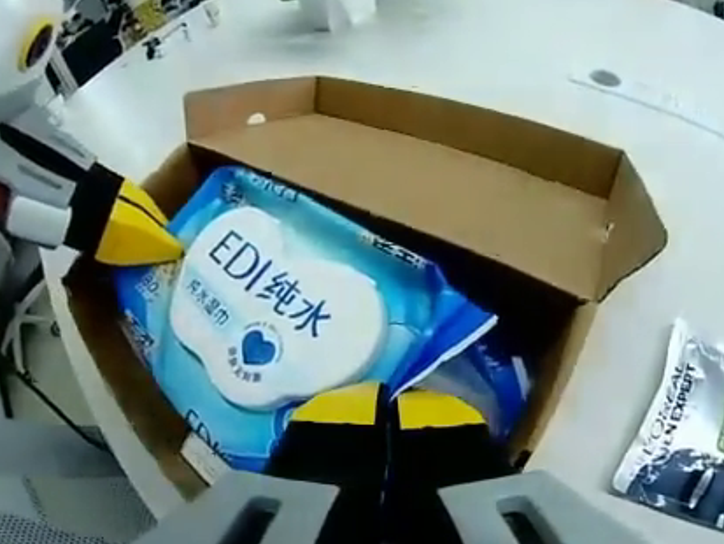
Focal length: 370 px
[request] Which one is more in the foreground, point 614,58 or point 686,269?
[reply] point 686,269
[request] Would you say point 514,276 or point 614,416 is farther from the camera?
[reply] point 614,416
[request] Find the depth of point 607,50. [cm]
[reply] 35.9
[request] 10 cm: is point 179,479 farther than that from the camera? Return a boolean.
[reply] True
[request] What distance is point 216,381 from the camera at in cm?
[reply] 13.8
